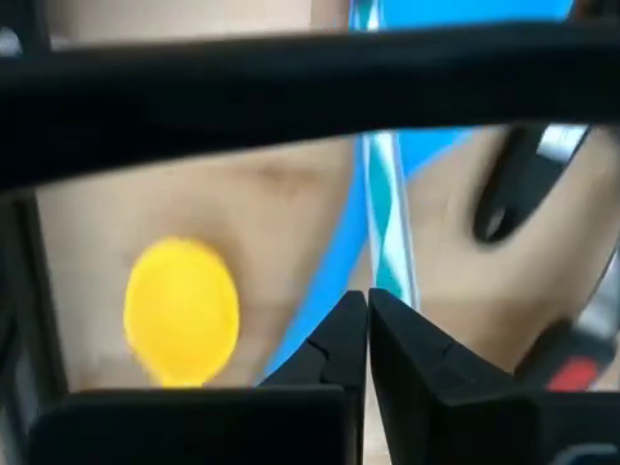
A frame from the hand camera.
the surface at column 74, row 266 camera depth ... 0.166 meters.
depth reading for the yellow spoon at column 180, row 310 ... 0.161 meters.
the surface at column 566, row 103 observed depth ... 0.059 meters.
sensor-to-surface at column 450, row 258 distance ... 0.161 meters.
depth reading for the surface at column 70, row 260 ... 0.165 meters.
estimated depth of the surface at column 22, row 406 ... 0.176 meters.
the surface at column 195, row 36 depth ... 0.134 meters.
